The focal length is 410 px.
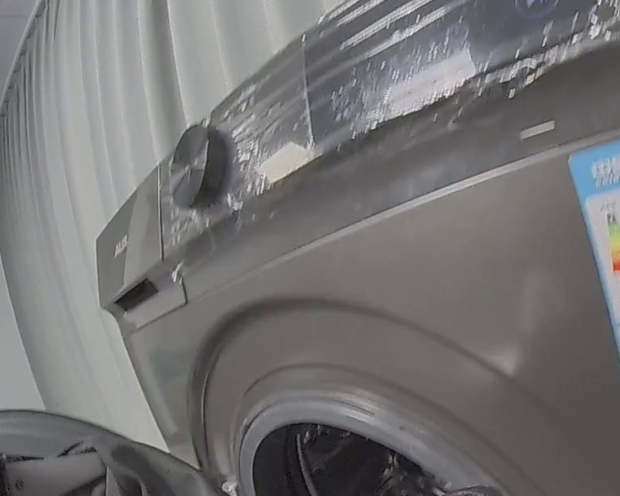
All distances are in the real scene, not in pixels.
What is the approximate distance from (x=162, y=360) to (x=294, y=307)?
22.7 cm

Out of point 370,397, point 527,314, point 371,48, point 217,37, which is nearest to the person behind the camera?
point 527,314

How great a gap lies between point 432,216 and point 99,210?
1.812 meters

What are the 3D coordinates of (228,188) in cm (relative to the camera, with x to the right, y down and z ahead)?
(-5.4, -3.9, 28.4)

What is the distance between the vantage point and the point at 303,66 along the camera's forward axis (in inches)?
9.37

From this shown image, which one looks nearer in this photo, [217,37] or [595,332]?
[595,332]

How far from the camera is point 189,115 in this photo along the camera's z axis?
122.7 cm

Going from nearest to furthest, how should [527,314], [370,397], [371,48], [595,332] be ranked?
[595,332], [527,314], [371,48], [370,397]

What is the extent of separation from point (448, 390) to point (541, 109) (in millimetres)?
148

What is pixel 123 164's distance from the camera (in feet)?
5.017

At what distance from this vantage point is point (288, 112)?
242 mm

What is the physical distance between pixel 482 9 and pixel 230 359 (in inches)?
12.20

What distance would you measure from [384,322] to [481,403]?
6.8 cm

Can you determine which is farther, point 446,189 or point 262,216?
point 262,216

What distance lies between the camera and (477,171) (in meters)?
0.168

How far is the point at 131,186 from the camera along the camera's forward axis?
58.98 inches

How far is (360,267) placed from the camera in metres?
0.223

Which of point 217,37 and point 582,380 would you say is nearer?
point 582,380

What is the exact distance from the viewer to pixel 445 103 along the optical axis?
0.555ft

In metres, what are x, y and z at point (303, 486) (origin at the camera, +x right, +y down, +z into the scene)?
(-0.023, 0.265, 0.436)

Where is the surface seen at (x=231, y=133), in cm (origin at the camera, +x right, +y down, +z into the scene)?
(-5.4, -7.5, 28.8)

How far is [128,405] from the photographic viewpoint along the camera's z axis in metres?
1.845

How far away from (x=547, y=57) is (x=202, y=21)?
1.257 metres
